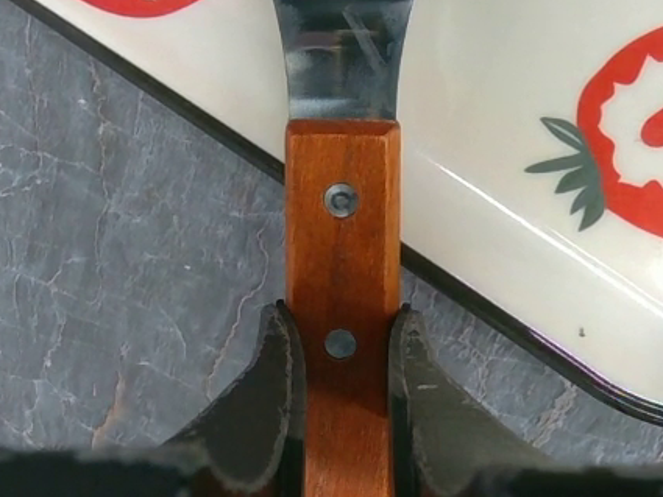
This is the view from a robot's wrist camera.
Operator: How much more distant from the viewpoint is the spot at 24,295 than the spot at 432,426?
1) 396 millimeters
2) 148 millimeters
3) 242 millimeters
Robot: 2
Operator: Which has the lower depth value, the spot at 325,59 or the spot at 131,211?
1) the spot at 131,211
2) the spot at 325,59
Robot: 2
Operator: From this vantage point, how far off is the spot at 592,70?
1) 298 millimeters
2) 138 millimeters
Robot: 2
Operator: What's the depth to the spot at 122,212?
1) 135 millimeters
2) 203 millimeters
3) 90 millimeters
Robot: 2
